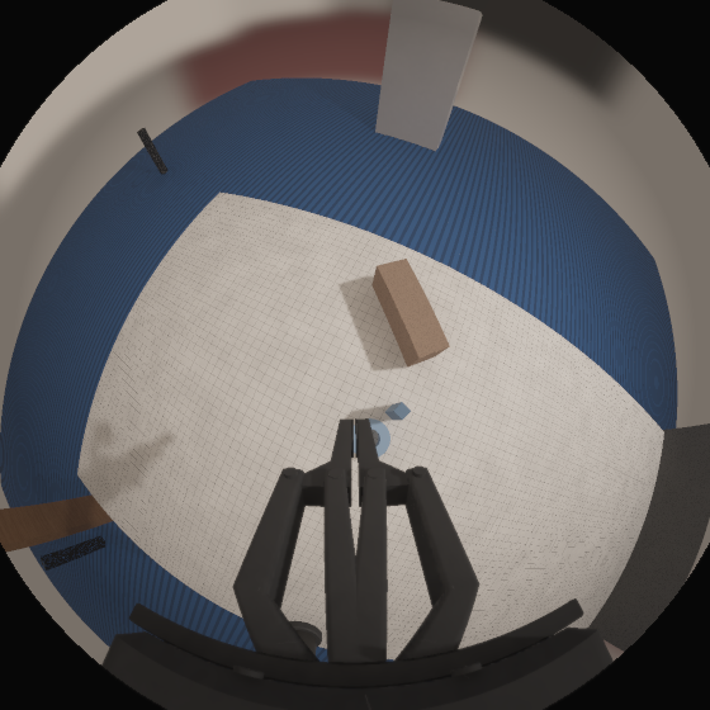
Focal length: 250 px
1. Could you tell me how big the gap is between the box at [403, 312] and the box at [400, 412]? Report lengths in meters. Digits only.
0.068
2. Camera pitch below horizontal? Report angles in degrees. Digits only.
76
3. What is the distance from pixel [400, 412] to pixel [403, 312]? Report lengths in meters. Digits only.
0.149
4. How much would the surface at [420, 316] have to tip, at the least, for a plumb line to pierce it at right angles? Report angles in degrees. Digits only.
0
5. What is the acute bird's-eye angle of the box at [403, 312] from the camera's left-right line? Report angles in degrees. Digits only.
70
